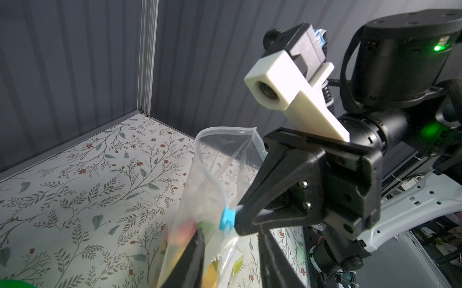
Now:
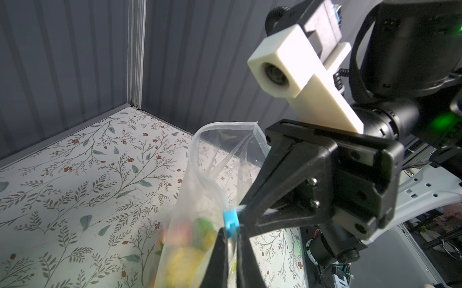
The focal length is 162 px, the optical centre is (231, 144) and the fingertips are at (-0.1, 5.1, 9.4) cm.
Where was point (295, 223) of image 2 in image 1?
[289, 223]
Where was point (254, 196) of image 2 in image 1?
[251, 197]
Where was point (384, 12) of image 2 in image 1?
[367, 34]
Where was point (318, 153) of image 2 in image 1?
[307, 159]
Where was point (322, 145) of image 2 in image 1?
[311, 152]
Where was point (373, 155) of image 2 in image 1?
[356, 161]
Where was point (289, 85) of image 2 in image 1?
[279, 100]
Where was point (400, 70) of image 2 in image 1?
[384, 84]
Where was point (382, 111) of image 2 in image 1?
[370, 121]
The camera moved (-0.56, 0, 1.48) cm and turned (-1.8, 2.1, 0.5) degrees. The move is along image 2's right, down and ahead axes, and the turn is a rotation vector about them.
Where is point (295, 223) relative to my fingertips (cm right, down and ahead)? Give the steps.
Same point in image 1: (289, 223)
Lens distortion: small
Without the rotation = (289, 223) rotated by (1.8, -2.1, -0.5) degrees = (282, 215)
Disparity in x = 282 − 295 = -13 px
Pixels from centre = 282 − 231 = 51 px
Depth = (focal length × move right − pixels from centre × move ahead) / disparity = (162 × (-0.56) − 51 × 1.48) / (-13) = (-90.72 − 75.48) / (-13) = -166.2 / (-13) = 12.8 cm
Right of the camera ≈ 5.1 cm
Down from the camera ≈ 5.9 cm
Offset = (right, down, depth) − fingertips = (5.1, 5.9, 12.8) − (-0.1, 5.1, 9.4) = (5.2, 0.8, 3.4) cm
Between the fingers? no
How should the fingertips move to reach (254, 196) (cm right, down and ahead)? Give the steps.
Same point in image 1: (251, 197)
Lens distortion: small
Without the rotation = (251, 197) rotated by (1.8, -2.1, -0.5) degrees = (245, 191)
Disparity in x = 245 − 254 = -9 px, too small to triangulate
Depth ≈ 11.5 cm
Right of the camera ≈ 1.7 cm
Down from the camera ≈ 3.5 cm
Offset = (right, down, depth) − fingertips = (1.7, 3.5, 11.5) − (-0.1, 5.1, 9.4) = (1.8, -1.6, 2.1) cm
Between the fingers? no
